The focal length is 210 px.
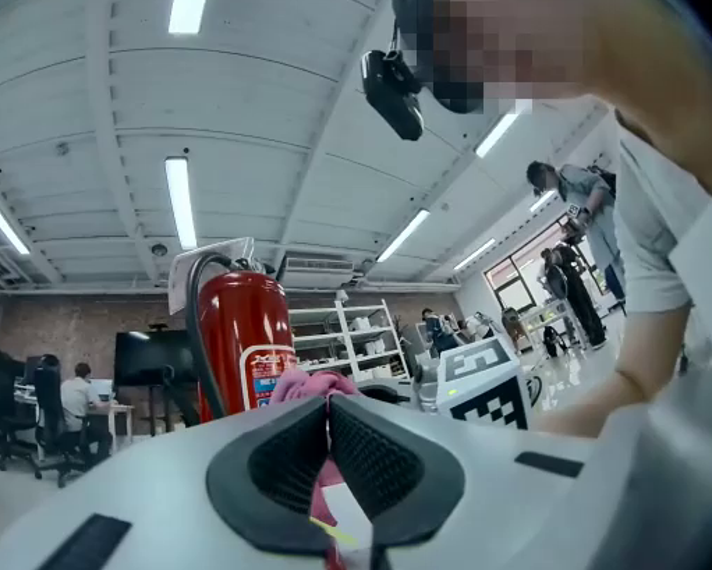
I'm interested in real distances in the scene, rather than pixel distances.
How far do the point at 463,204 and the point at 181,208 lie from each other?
442.4cm

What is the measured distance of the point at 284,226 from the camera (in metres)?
2.92

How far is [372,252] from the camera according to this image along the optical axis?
4.29 m

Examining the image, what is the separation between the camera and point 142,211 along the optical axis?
1.84 metres

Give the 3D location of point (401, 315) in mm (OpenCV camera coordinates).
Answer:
(1164, 762, 5234)

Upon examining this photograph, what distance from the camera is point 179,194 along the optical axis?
159.6 centimetres

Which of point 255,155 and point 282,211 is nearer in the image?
point 255,155

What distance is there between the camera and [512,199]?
3.83 meters

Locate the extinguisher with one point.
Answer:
(233, 346)

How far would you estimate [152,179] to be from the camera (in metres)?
1.62

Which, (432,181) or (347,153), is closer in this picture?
(347,153)

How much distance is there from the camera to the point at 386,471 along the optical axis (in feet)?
0.25

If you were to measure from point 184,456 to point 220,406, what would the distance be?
3.20 inches

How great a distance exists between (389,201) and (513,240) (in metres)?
4.69

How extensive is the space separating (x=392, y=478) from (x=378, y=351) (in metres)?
3.93

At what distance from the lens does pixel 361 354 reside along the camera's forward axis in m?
3.69

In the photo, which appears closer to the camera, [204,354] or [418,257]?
[204,354]

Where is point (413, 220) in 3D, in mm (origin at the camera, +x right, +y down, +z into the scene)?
(897, -1001, 3221)
